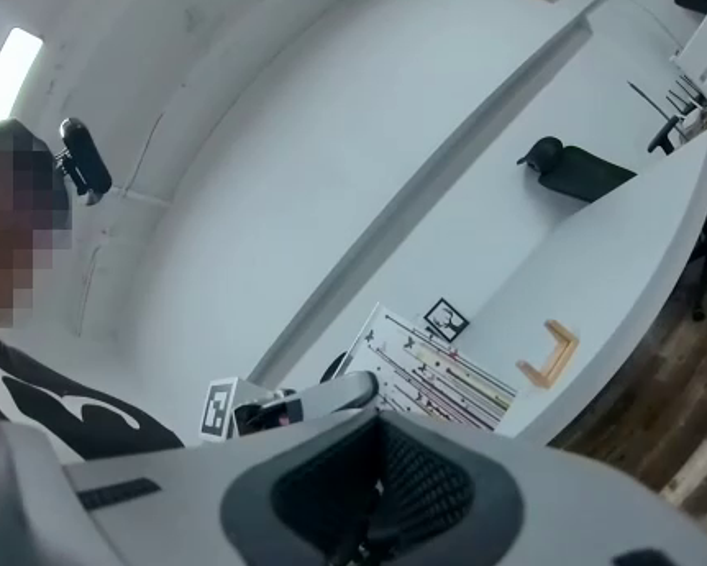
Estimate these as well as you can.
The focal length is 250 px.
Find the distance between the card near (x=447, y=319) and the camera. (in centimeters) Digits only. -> 119.6
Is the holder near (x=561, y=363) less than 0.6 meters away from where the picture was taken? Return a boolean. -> True
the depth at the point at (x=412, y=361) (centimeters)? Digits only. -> 18.1
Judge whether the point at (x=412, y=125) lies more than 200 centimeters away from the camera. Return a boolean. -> False
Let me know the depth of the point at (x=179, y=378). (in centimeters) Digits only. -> 180.2
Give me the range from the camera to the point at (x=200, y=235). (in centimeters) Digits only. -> 168.5
